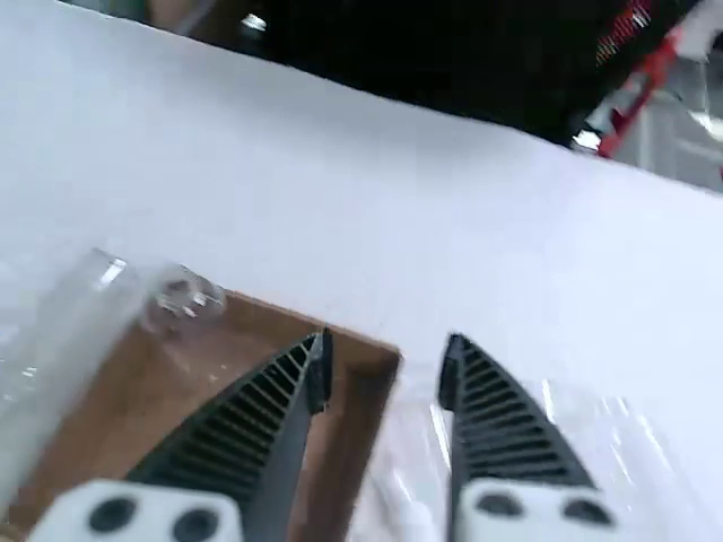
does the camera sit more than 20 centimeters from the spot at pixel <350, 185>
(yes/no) yes
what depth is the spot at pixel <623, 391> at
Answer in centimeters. 35.8 centimeters
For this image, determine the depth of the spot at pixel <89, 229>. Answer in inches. 15.2 inches
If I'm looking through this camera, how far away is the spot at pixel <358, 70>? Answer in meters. 0.578 meters
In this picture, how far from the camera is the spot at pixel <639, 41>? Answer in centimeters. 48.4 centimeters
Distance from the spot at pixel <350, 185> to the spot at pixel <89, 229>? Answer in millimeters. 205 millimeters
